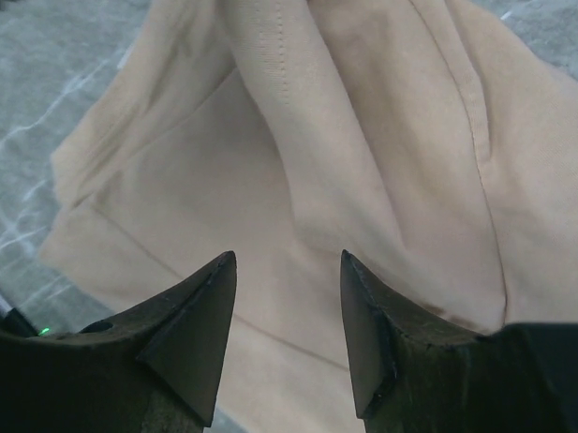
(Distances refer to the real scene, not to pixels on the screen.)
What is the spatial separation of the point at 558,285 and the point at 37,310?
0.34m

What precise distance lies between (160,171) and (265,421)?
0.16 meters

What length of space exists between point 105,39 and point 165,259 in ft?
0.47

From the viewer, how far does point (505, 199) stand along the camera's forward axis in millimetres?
165

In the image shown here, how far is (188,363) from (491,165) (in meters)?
0.15

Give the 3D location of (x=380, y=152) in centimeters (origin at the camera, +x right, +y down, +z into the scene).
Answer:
(4.6, -3.2, 18.2)

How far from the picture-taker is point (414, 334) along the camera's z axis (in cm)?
6.9

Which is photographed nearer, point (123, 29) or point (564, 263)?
point (564, 263)

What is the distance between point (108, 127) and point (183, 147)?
58 mm

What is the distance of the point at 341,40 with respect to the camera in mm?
183

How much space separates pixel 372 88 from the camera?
18.0 cm

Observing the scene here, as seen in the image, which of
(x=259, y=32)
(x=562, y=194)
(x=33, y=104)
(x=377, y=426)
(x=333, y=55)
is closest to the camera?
(x=377, y=426)

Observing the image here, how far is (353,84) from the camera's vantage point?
0.601ft

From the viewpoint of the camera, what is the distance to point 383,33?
0.18 m

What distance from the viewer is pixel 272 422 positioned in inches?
8.64

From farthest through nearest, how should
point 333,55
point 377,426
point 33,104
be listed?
point 33,104 → point 333,55 → point 377,426

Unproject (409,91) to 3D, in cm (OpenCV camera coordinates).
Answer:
(5.8, -6.0, 17.4)

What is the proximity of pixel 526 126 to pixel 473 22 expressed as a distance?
52 millimetres

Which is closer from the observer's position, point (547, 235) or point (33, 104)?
point (547, 235)

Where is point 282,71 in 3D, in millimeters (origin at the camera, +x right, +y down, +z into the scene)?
(-3, -56, 142)

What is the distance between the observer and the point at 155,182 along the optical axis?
23.1cm

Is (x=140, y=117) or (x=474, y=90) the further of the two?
(x=140, y=117)

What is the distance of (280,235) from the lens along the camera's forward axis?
0.20 metres
